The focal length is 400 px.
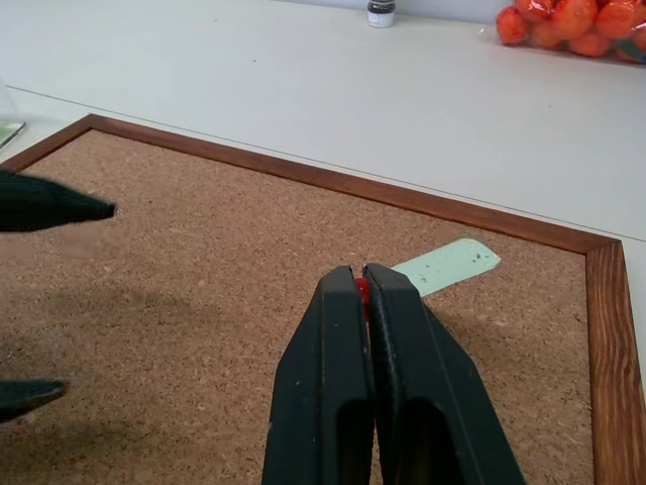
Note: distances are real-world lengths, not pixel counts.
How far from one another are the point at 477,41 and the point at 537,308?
41.6 centimetres

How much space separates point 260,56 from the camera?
454 millimetres

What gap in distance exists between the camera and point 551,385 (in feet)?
0.528

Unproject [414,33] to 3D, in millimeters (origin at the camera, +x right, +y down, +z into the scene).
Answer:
(126, -270, 506)

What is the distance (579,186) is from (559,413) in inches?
7.20

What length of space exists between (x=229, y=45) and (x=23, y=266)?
373 millimetres

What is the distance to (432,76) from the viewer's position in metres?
0.409

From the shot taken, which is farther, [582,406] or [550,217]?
[550,217]

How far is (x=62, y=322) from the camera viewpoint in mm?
186

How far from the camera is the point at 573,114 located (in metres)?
0.348

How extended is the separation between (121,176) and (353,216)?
16.5 cm

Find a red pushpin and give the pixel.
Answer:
(360,289)

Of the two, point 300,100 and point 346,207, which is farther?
point 300,100

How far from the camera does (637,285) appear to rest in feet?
0.685

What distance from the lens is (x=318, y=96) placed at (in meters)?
0.376

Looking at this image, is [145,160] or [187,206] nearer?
[187,206]

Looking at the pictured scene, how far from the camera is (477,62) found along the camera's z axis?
43.5 cm

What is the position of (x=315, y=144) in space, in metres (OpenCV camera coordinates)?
(-0.001, -0.077, 0.313)
